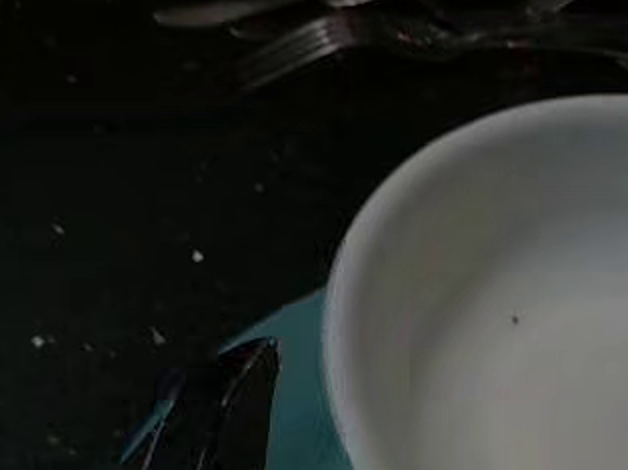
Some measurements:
The photo places the spot at pixel (237, 243) at a depth of 10.9 in.
The nearer to the camera, of the spot at pixel (21, 133) and the spot at pixel (473, 229), is the spot at pixel (473, 229).
The distance from the camera to the spot at pixel (477, 455) is 6.9 in.
The z-distance from the camera to the spot at pixel (23, 305) is 9.9 in.
